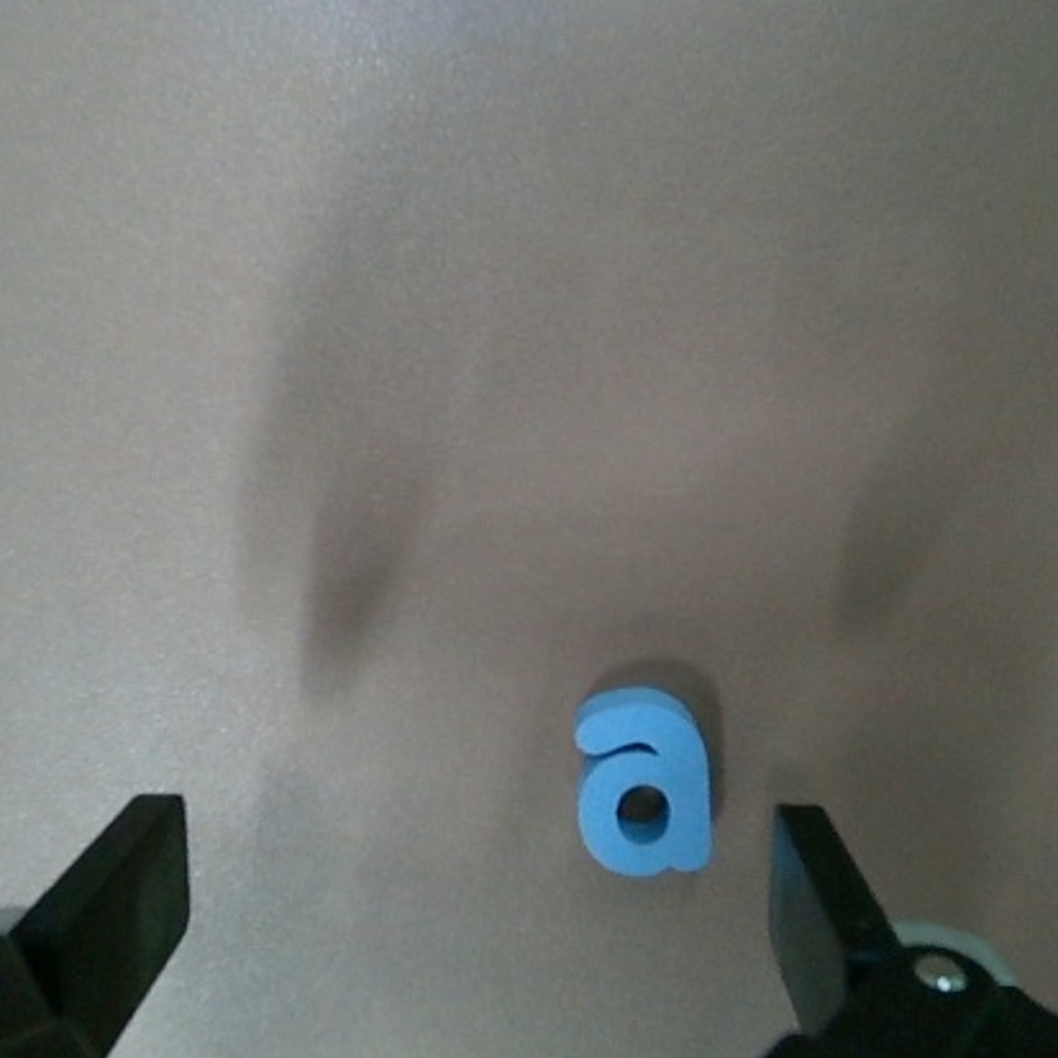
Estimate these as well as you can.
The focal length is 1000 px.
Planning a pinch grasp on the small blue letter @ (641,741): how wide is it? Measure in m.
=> Approximately 0.022 meters.
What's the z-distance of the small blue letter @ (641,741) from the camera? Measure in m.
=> Approximately 0.173 meters.
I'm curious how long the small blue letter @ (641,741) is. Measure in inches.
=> Approximately 1.3 inches.
